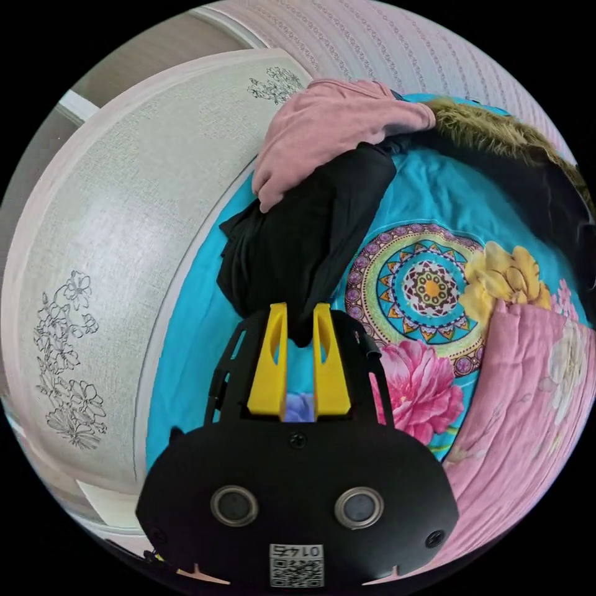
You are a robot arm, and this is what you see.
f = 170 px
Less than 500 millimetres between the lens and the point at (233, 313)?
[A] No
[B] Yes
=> [B] Yes
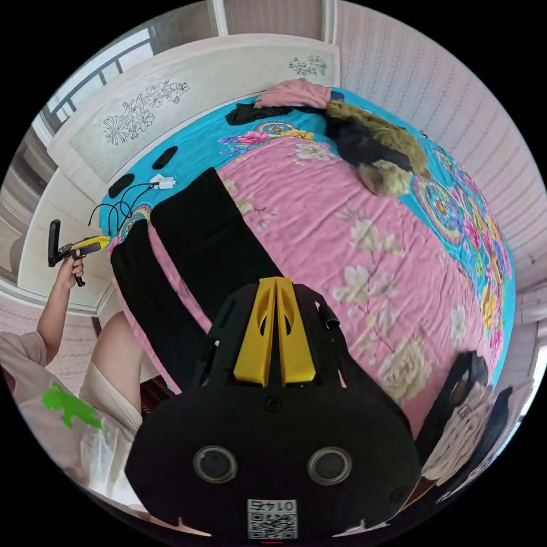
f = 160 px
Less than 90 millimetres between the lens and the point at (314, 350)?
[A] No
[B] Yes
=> [B] Yes
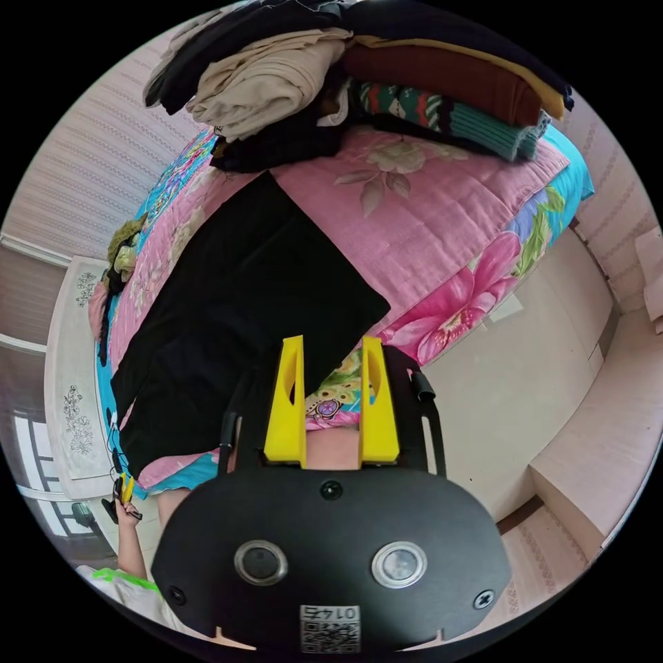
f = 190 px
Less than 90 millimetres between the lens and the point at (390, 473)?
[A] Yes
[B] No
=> [A] Yes
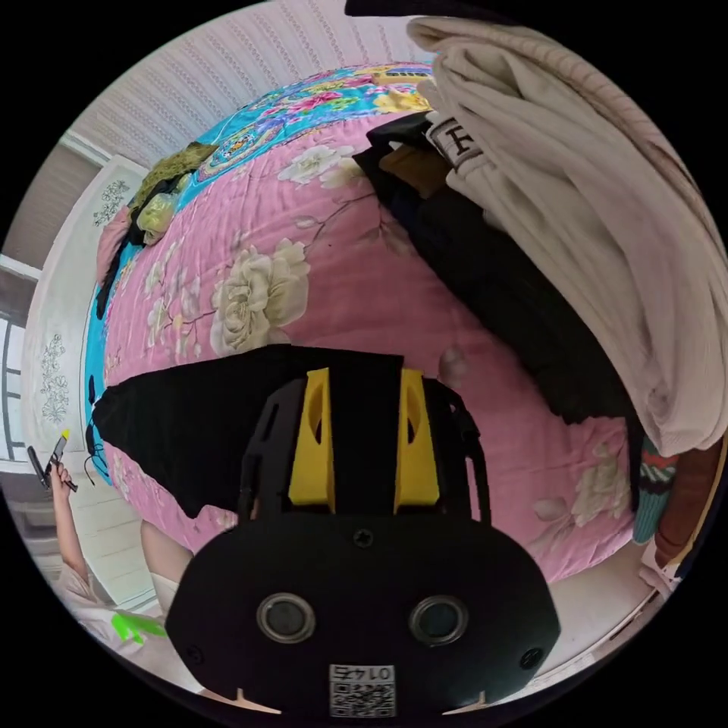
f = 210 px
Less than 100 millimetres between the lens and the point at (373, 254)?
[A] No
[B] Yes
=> [A] No
